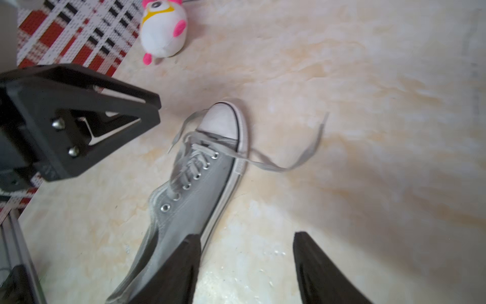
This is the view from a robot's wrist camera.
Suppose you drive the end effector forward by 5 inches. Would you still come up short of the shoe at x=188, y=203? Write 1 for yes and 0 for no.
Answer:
0
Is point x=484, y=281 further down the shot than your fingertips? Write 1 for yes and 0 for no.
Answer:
1.
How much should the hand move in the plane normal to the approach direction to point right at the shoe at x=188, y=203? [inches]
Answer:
You'd move 2.7 inches left and 2.3 inches down.
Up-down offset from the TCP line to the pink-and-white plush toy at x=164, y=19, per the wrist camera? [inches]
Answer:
Around 6.2 inches up, I think.
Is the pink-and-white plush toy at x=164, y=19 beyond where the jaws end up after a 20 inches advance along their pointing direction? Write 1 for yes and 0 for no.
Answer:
0
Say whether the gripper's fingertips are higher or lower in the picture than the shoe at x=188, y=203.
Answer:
In the picture, the gripper's fingertips appear lower than the shoe at x=188, y=203.
